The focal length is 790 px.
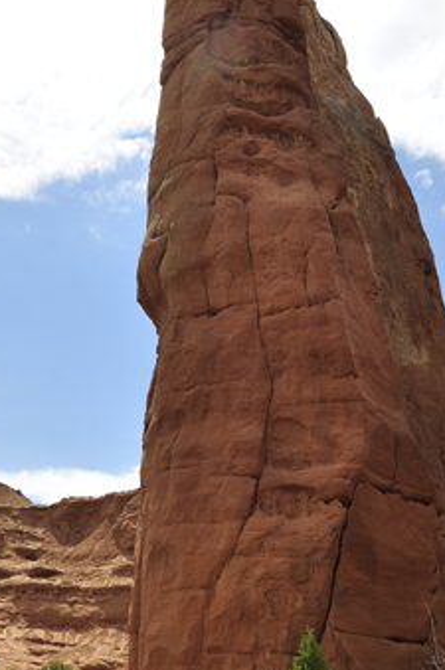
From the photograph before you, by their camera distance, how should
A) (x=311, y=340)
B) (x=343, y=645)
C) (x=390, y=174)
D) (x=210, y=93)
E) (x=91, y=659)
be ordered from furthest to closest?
(x=91, y=659) > (x=390, y=174) > (x=210, y=93) > (x=311, y=340) > (x=343, y=645)

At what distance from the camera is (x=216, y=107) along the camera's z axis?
11.0m

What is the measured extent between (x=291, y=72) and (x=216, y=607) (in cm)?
760

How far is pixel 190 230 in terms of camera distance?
1037 centimetres

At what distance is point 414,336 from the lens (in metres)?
11.3

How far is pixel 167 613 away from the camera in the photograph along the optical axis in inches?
344

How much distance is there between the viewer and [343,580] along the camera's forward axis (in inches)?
325

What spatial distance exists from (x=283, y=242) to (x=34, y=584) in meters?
29.0

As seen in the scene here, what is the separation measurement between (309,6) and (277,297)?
245 inches

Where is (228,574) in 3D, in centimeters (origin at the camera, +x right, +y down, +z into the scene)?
(6, 262, 852)

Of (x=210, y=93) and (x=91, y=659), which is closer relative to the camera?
(x=210, y=93)

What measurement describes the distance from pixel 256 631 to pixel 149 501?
7.08ft

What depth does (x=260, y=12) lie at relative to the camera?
1211 centimetres

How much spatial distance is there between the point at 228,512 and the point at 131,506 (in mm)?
29542

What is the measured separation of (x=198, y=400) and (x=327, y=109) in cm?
544

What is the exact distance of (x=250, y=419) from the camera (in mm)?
9230

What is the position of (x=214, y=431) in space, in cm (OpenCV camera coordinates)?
(-10, 115, 927)

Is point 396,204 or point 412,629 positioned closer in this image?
point 412,629

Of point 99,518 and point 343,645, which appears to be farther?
point 99,518

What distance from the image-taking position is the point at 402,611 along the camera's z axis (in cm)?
869

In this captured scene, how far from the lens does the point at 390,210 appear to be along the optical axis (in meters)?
12.5

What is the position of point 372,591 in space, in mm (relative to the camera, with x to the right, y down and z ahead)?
(1613, 2769, 8459)

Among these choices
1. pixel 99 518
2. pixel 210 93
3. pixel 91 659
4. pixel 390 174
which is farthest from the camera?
pixel 99 518
